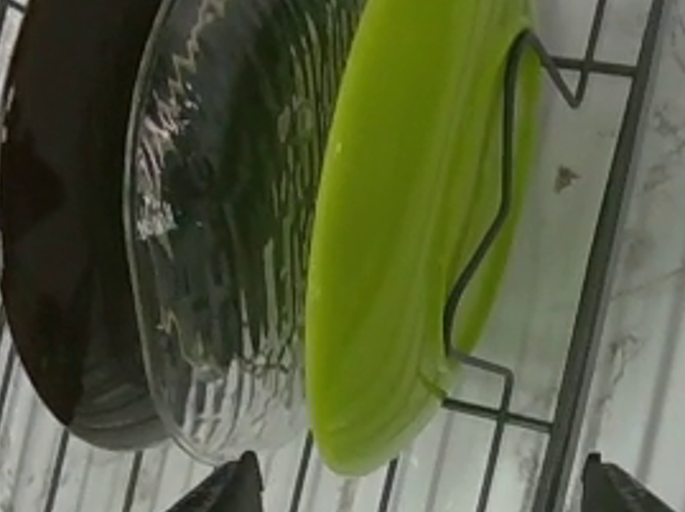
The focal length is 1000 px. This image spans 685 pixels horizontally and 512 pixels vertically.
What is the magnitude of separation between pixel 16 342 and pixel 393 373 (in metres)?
0.079

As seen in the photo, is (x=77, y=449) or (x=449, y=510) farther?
(x=77, y=449)

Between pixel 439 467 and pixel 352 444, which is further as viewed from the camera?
pixel 439 467

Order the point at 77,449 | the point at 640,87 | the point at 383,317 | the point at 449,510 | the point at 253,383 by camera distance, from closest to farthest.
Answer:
the point at 383,317, the point at 253,383, the point at 640,87, the point at 449,510, the point at 77,449

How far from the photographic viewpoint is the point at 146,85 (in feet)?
0.661

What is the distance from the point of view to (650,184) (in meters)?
0.305

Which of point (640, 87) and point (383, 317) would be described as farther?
point (640, 87)

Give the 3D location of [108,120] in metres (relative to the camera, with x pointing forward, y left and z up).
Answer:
(0.208, 0.047, 0.027)

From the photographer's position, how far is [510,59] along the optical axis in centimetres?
23.2

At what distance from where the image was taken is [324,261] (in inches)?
7.38

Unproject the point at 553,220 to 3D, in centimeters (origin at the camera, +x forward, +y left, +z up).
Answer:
(31.6, -6.8, 1.1)

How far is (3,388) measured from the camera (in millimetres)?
395

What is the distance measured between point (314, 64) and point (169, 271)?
5.5cm

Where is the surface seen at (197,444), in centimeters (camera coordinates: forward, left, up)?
(23.9, 3.4, -4.5)

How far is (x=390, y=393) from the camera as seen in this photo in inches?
8.63

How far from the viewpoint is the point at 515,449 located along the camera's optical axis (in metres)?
0.308

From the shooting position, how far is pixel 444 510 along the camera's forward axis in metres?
0.314

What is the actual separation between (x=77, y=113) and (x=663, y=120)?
18.4cm

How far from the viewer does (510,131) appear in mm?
243

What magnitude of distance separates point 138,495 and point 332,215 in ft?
0.697

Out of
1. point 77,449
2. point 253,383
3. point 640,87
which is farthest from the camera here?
point 77,449

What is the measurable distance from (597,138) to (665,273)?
1.92 inches

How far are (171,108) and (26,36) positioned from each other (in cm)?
3.0
